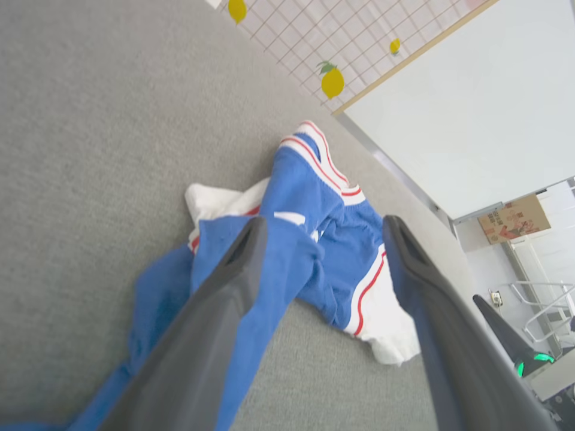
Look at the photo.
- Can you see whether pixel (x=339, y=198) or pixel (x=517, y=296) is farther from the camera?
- I'd go with pixel (x=517, y=296).
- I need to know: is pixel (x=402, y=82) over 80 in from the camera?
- No.
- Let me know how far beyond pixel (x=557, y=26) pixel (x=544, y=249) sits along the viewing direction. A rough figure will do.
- It's 60 in deeper.
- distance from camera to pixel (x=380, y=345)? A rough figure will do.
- Roughly 11 in.
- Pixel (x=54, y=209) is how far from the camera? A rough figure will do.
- It's about 6 in away.
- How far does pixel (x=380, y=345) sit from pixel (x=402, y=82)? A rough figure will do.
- Best guess: 41 in.
